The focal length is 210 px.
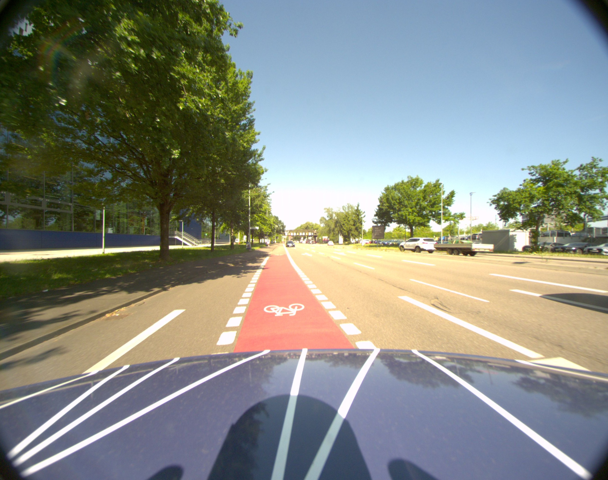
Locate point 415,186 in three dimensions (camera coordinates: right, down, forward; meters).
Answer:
(20.85, -10.56, 40.55)

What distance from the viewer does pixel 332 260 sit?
1696 centimetres

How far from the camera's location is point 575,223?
61.7ft

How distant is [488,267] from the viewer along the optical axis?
1105 cm

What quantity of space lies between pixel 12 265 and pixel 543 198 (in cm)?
3688

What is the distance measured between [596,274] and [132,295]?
36.5 ft

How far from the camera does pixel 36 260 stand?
1295 cm

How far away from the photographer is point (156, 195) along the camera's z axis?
509 inches

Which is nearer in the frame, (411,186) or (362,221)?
(411,186)

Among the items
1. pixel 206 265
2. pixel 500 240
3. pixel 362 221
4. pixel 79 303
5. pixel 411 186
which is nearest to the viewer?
pixel 79 303

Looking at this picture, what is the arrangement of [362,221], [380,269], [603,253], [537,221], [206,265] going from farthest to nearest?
1. [362,221]
2. [537,221]
3. [206,265]
4. [380,269]
5. [603,253]

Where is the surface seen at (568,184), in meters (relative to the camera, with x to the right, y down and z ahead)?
(22.65, -5.01, 18.34)

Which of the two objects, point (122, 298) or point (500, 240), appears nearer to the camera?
point (122, 298)

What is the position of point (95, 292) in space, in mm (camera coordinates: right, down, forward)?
(-6743, 1599, 6870)

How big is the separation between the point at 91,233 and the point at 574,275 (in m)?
36.1

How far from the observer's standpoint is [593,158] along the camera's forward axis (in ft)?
62.6

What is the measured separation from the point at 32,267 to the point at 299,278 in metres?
13.4

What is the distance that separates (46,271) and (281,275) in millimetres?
10880

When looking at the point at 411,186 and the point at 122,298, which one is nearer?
the point at 122,298

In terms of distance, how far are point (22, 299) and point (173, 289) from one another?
3.52 metres

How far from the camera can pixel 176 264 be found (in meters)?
13.9

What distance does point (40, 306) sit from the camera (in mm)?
5361

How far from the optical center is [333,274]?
33.4 feet
